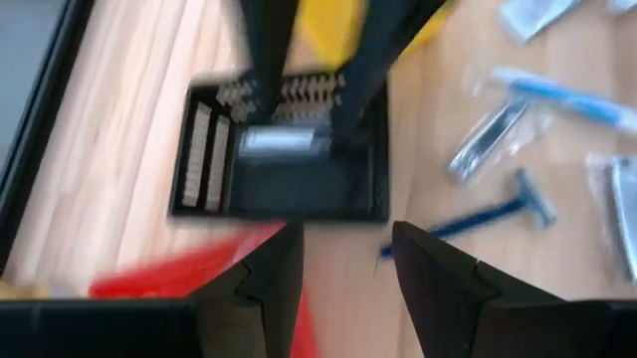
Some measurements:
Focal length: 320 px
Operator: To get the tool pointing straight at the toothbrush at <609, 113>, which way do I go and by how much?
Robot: 18.7 centimetres to the right / 2.5 centimetres up
